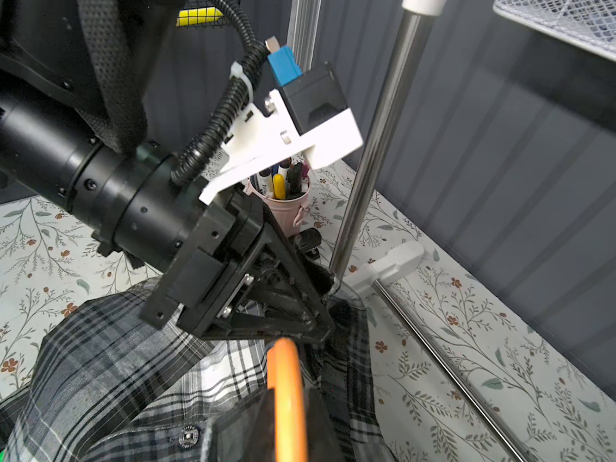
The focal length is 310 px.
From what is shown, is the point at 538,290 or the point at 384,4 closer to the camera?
the point at 538,290

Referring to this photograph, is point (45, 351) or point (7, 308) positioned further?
point (7, 308)

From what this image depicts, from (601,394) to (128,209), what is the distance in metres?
0.622

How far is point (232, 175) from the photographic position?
5.95 inches

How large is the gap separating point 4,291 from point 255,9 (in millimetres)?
617

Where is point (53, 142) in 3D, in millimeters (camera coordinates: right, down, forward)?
(-114, -37, 135)

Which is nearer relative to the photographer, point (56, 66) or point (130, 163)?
point (56, 66)

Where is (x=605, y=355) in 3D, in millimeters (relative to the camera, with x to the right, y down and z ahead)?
(410, 160, 446)

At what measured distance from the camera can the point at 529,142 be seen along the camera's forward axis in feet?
1.428

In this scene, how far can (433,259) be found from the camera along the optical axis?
0.570 metres

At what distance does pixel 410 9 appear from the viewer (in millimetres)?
215

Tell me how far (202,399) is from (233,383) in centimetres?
2.2

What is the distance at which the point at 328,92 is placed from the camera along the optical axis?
0.152 metres

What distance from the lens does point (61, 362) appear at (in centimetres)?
22.9

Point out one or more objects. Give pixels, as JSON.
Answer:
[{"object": "orange hanger", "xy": [287, 415]}, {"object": "blue plug", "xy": [283, 65]}]

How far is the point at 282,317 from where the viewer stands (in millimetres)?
178

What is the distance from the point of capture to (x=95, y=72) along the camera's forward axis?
4.46 inches

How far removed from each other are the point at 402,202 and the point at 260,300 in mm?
532
